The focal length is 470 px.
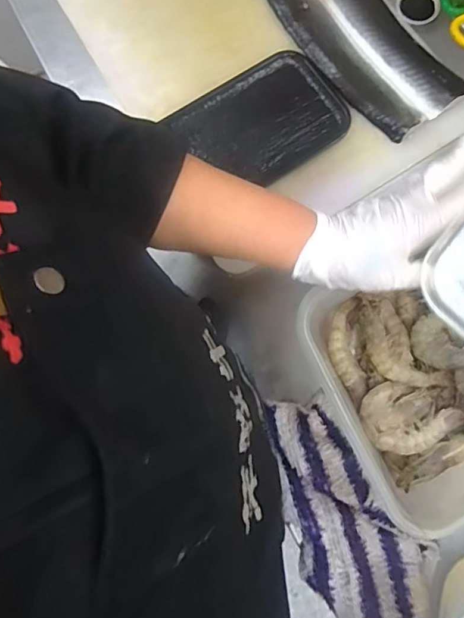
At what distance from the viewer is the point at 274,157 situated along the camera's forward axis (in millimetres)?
497

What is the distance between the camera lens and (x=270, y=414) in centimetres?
47.7

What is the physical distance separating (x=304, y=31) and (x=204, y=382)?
44.7cm

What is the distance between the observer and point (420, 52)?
0.477 metres

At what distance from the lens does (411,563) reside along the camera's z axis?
17.91 inches

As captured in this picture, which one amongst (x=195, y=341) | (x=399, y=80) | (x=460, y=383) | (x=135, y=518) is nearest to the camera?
(x=135, y=518)

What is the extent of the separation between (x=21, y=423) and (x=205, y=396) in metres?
0.099

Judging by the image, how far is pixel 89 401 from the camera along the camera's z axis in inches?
8.66

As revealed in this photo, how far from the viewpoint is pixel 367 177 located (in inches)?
19.05

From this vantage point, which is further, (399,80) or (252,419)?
(399,80)

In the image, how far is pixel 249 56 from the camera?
525 mm

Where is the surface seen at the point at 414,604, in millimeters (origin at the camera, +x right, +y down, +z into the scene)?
(168, 254, 452)

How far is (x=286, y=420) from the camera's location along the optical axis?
0.475 metres

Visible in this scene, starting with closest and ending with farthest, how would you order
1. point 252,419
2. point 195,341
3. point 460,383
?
point 195,341
point 252,419
point 460,383

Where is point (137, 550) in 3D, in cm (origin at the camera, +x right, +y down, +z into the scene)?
(-3.1, 9.0, 22.0)

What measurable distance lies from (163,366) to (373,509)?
0.959 ft

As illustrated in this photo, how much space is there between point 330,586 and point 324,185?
0.367m

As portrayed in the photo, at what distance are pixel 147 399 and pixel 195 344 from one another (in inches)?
2.36

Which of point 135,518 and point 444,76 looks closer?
point 135,518

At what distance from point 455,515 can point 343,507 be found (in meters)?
0.117

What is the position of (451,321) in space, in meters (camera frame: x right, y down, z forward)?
(0.175, 0.009, 0.355)

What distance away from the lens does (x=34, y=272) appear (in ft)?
0.724

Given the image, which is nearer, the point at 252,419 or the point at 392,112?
the point at 252,419
